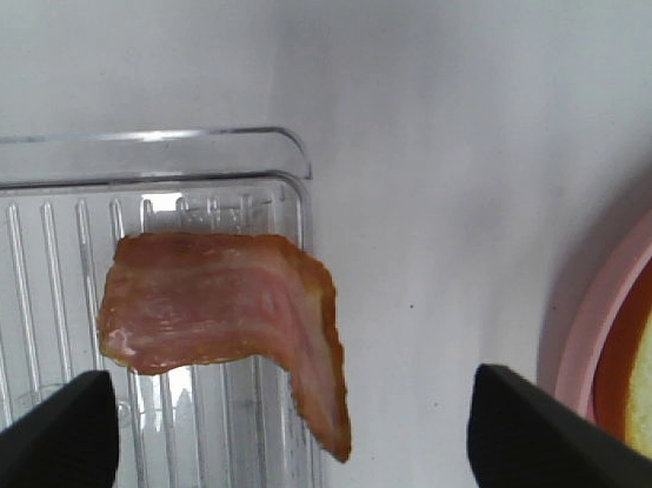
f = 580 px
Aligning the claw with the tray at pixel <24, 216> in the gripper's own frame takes 0.088 meters to the left and 0.016 meters up.
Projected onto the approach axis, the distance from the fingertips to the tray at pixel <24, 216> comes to 0.086 meters.
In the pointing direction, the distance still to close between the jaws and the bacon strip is 0.075 meters.
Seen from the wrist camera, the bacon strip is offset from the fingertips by 0.033 meters to the left.
